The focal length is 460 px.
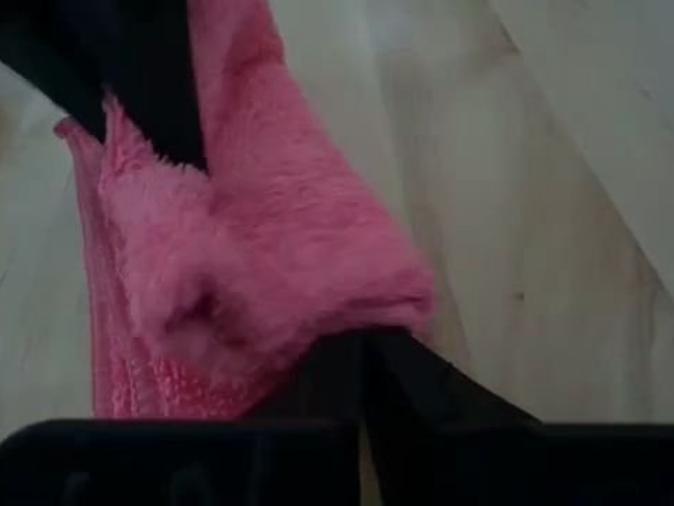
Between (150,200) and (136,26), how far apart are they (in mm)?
43

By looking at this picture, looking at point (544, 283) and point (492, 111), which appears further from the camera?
point (492, 111)

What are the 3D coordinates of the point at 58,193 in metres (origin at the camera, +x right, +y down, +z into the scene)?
(-0.111, -0.024, 0.177)

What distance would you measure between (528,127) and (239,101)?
89 mm

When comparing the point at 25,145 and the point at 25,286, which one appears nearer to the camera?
the point at 25,286

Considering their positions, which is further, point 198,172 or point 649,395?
point 198,172

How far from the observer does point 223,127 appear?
5.24 inches

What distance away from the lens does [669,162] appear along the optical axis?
0.406 feet

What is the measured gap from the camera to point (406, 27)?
0.616ft

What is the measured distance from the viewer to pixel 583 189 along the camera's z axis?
0.125 meters

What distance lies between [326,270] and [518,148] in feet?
0.247

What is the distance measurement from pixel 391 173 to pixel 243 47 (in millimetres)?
61

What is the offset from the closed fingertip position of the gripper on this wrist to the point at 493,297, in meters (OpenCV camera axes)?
(0.031, -0.009, 0.003)

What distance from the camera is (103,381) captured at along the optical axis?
0.120 meters

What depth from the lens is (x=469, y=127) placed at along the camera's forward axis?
0.485 feet

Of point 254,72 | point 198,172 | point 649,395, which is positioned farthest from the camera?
point 254,72

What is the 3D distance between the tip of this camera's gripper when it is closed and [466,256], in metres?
0.035

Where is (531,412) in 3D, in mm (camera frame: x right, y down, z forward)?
(41, 34, 96)

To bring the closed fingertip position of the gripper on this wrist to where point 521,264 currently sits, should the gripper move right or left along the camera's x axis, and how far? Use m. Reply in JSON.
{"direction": "right", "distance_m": 0.039}

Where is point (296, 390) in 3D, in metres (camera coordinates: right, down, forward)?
(-0.006, 0.020, 0.066)

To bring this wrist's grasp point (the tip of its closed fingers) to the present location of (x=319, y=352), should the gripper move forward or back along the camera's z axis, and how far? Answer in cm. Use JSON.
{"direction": "back", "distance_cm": 2.9}

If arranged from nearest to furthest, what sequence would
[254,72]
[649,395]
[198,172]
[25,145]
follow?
1. [649,395]
2. [198,172]
3. [254,72]
4. [25,145]

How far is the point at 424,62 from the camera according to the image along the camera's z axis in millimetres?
172

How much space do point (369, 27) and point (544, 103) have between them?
0.086m

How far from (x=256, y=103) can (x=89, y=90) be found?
0.150 ft

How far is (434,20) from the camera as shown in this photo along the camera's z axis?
18.6cm

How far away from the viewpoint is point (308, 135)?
0.433 feet
